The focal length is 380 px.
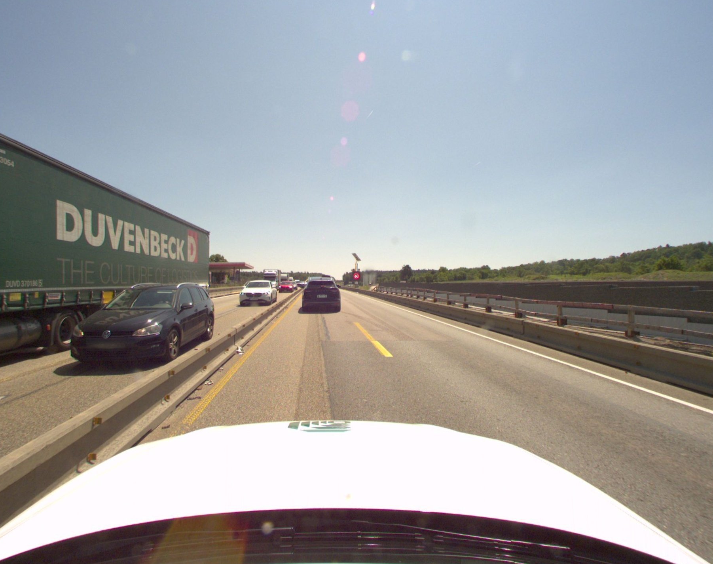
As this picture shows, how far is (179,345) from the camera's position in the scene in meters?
7.36

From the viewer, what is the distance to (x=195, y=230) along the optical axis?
16767mm

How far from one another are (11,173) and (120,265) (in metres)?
4.13

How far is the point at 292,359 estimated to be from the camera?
23.4 ft

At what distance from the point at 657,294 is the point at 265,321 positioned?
46.5 m

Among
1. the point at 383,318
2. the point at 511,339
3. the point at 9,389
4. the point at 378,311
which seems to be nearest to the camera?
the point at 9,389

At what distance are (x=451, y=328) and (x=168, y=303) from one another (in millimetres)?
8388

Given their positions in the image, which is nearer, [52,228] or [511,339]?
[52,228]

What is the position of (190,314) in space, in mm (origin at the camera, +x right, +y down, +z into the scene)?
(-3613, 701, 7978)

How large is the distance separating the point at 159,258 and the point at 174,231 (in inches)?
67.9

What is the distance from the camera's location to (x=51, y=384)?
204 inches

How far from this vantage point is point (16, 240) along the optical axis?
20.5ft

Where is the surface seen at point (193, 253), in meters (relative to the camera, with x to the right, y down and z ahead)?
(-7.33, -1.26, 16.43)

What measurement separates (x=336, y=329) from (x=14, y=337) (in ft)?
25.4

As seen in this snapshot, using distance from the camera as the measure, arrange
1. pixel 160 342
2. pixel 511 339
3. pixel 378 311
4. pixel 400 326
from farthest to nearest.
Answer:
pixel 378 311
pixel 400 326
pixel 511 339
pixel 160 342

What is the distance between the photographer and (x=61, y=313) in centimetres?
788

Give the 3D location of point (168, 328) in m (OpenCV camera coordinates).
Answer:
(-3.70, 0.90, 7.19)

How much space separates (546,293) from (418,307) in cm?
5065

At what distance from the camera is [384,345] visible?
29.1ft

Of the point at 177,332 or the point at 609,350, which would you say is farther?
the point at 609,350

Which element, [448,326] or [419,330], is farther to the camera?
[448,326]

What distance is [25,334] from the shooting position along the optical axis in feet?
21.9

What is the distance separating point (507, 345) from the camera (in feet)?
30.7
